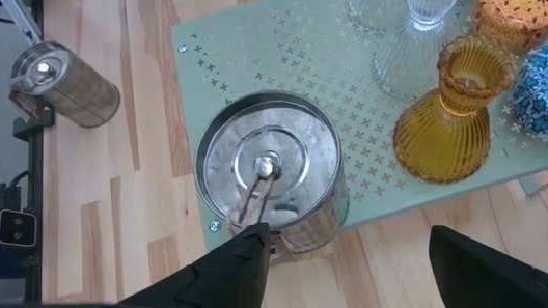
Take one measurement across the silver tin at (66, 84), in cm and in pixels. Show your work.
Actual span ≈ 6.6 cm
Edge pixels: (54, 107), (80, 59)
Span in pixels = √((80 - 54)² + (107 - 59)²) = 55 px
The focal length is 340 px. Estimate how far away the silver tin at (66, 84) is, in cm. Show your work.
Depth = focal length × actual span / span in pixels = 340 × 6.6 / 55 = 40.8 cm
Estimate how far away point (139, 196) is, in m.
0.431
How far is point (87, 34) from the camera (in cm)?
52.8
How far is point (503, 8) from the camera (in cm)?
22.9
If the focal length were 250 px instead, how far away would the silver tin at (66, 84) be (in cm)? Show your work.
Depth = focal length × actual span / span in pixels = 250 × 6.6 / 55 = 30.0 cm
